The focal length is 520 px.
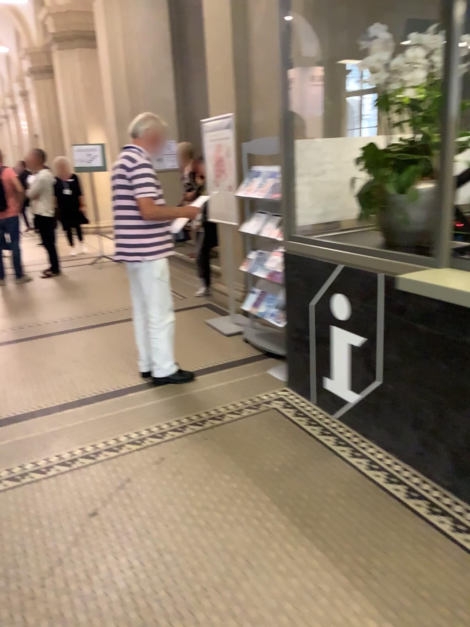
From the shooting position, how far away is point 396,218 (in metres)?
2.65

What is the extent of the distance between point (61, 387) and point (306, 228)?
204cm

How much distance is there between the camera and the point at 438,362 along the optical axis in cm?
225

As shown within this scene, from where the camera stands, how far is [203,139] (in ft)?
15.0

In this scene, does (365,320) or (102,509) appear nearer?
(102,509)

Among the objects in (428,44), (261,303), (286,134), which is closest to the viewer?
(428,44)

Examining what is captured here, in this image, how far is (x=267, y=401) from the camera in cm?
328

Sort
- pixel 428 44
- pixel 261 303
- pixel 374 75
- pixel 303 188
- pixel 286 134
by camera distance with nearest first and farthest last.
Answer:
pixel 428 44
pixel 374 75
pixel 286 134
pixel 303 188
pixel 261 303

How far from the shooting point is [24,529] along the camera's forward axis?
88.4 inches

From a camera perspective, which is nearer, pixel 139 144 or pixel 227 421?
pixel 227 421

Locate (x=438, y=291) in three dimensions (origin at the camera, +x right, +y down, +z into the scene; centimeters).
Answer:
(75, -8, 194)

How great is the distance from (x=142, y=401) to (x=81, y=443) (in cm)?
56

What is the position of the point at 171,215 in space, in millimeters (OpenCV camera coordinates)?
(-411, -611, 3312)

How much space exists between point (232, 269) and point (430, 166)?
85.8 inches

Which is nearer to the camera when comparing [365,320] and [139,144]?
[365,320]

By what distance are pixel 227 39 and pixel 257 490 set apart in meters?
4.10

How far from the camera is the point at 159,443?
9.42 feet

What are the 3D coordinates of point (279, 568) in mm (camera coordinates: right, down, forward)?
(161, 960, 1947)

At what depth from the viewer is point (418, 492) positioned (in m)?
2.31

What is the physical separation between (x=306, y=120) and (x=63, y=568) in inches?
127

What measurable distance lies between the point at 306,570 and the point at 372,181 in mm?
1913

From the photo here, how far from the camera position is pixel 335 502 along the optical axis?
7.54 ft

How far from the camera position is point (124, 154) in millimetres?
3240
